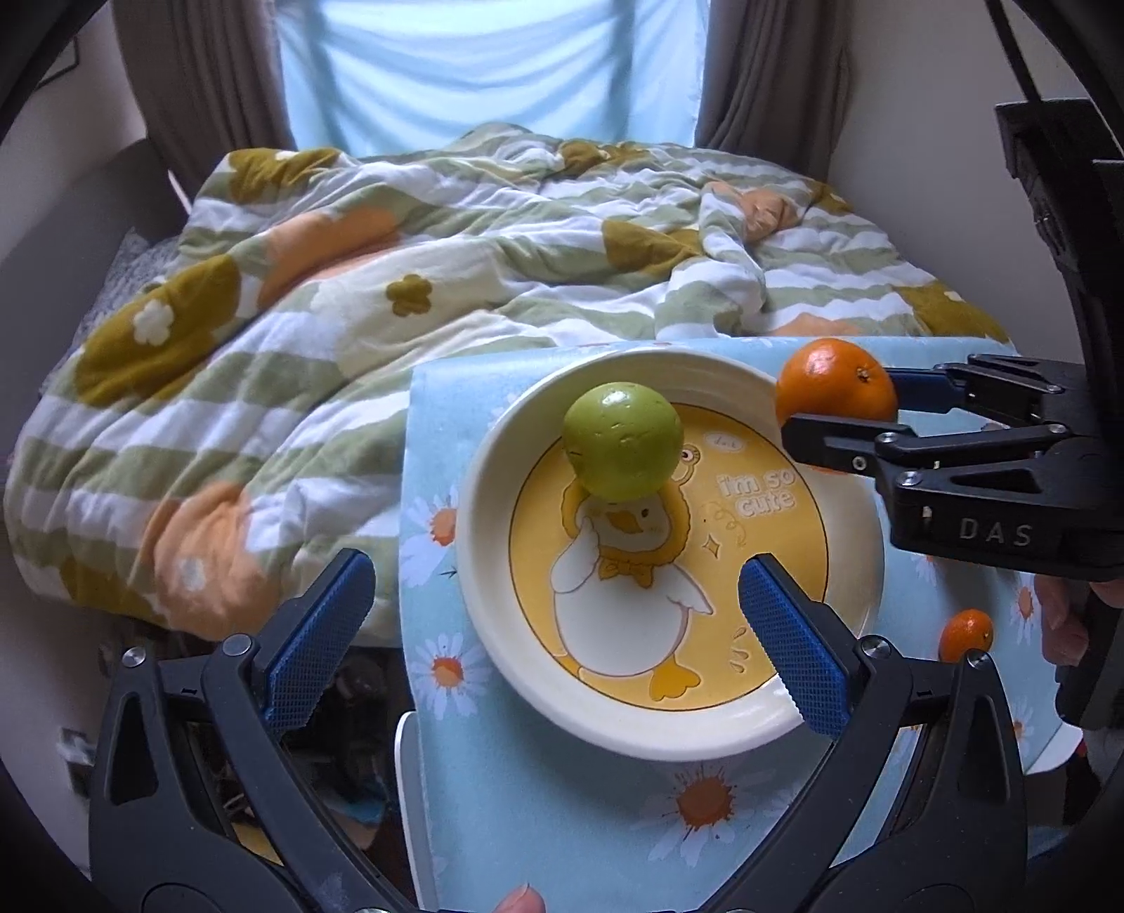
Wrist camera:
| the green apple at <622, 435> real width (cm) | 5 |
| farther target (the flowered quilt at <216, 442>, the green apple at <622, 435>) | flowered quilt |
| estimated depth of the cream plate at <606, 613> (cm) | 18 |
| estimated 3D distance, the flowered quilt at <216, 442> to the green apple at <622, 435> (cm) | 53 |
